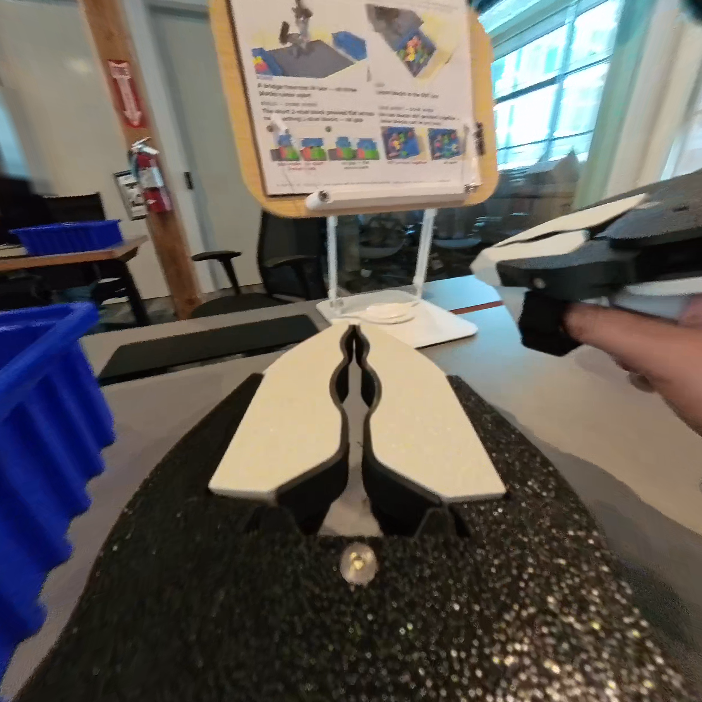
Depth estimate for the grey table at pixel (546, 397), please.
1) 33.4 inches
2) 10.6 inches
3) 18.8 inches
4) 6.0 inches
2
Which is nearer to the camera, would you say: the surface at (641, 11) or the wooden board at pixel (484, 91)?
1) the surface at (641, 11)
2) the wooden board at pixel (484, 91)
2
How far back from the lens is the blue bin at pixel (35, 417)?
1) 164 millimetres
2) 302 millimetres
1
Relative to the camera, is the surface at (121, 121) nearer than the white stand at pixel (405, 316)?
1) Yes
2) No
2
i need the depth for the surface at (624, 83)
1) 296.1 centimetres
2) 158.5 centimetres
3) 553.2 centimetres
1
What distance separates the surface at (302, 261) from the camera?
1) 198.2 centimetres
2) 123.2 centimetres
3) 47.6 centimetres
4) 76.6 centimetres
2
